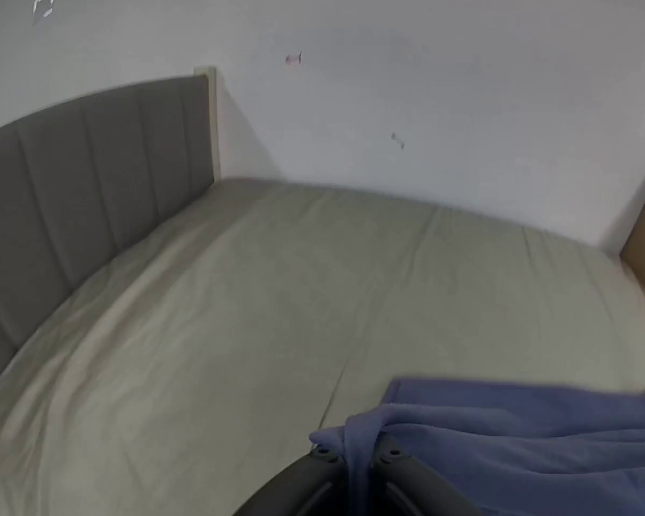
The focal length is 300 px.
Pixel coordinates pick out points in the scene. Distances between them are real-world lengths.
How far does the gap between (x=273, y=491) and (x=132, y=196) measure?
29.34 inches

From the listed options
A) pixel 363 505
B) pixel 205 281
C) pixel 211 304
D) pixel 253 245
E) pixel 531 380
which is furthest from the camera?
pixel 253 245

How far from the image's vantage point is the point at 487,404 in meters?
0.301

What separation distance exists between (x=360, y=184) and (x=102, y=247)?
746mm

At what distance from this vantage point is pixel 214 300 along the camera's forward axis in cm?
47.1

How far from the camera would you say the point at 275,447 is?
27.5 centimetres

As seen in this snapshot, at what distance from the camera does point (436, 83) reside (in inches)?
29.31

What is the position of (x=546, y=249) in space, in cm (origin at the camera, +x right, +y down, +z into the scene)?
(62.9, -4.6, 71.0)

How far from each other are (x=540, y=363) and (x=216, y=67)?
1.152 m

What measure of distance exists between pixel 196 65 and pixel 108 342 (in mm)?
908

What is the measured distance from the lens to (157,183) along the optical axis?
71.2 cm

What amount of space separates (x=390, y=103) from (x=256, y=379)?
804mm

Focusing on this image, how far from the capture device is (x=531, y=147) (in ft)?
2.450

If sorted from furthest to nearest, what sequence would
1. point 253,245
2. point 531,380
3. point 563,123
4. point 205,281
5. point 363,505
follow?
point 563,123 > point 253,245 > point 205,281 > point 531,380 > point 363,505

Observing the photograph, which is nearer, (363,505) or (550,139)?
(363,505)

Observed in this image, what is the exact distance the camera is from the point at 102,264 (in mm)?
564

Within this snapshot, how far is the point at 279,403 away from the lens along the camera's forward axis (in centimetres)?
32.3

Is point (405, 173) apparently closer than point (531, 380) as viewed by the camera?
No

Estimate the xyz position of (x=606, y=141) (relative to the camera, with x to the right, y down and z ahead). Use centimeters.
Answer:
(86.8, -42.1, 63.9)

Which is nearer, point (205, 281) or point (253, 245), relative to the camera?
point (205, 281)

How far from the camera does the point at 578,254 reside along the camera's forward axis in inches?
27.94

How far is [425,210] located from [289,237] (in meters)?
0.412

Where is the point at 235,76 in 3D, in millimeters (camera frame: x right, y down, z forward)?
(-289, -586, 861)
